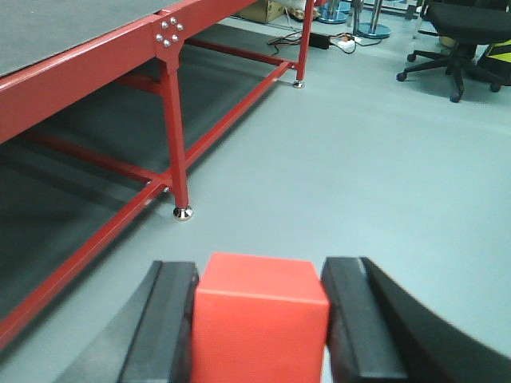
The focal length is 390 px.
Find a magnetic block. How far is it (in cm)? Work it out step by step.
Location: (261, 310)
Edge pixels: (194, 317), (327, 319)
Apparent size = √((327 - 194)² + (319 - 317)²) = 133 px
Real size ≈ 3.3 cm
Depth = focal length · real size / apparent size = 390 · 3.3 / 133 = 9.7 cm
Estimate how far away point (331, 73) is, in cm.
278.5
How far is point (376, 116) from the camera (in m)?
2.313
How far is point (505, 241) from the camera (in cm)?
156.1
